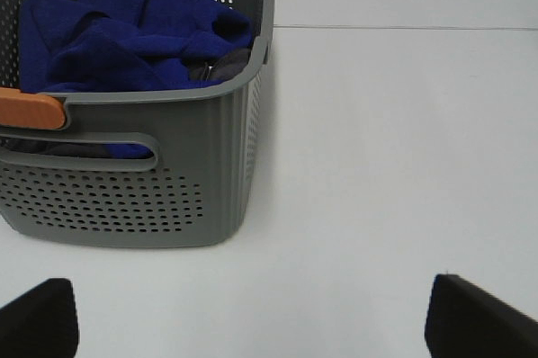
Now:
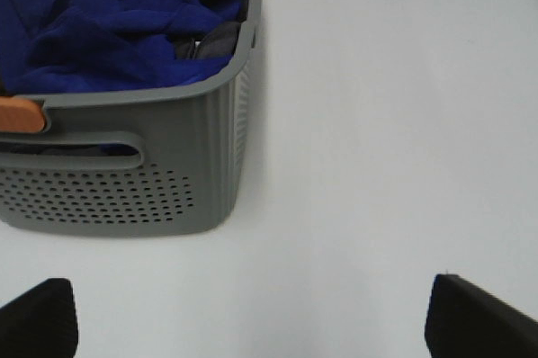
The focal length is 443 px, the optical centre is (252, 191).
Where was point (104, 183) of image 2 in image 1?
[117, 188]
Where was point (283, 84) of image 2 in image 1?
[292, 110]
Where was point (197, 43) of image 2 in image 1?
[210, 67]
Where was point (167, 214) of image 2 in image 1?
[176, 224]
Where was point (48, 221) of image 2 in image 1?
[58, 228]
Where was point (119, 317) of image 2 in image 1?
[123, 326]
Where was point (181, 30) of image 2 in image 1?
[195, 54]
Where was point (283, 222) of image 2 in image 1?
[290, 238]
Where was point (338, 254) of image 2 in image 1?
[345, 270]
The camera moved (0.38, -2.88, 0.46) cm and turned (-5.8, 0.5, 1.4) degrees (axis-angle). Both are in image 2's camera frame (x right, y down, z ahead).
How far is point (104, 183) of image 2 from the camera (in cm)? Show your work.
In image 1: (117, 188)
Lens distortion: small
Corrected for the turn = (117, 188) rotated by (5.8, -0.5, -1.4) degrees = (111, 146)
Shift in y = 146 - 183 = -37 px
Pixels from centre = 146 - 191 = -45 px
Depth = (focal length * move down - pixels from centre * move ahead) / shift = (443 * (-2.88) - (-45) * 0.46) / (-37) = (-1275.84 - (-20.7)) / (-37) = -1255.14 / (-37) = 33.9 cm
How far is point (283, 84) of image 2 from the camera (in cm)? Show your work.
In image 1: (292, 110)
Lens distortion: small
Corrected for the turn = (292, 110) rotated by (5.8, -0.5, -1.4) degrees = (286, 62)
Shift in y = 62 - 84 = -22 px
Pixels from centre = 62 - 191 = -129 px
Depth = (focal length * move down - pixels from centre * move ahead) / shift = (443 * (-2.88) - (-129) * 0.46) / (-22) = (-1275.84 - (-59.34)) / (-22) = -1216.5 / (-22) = 55.3 cm
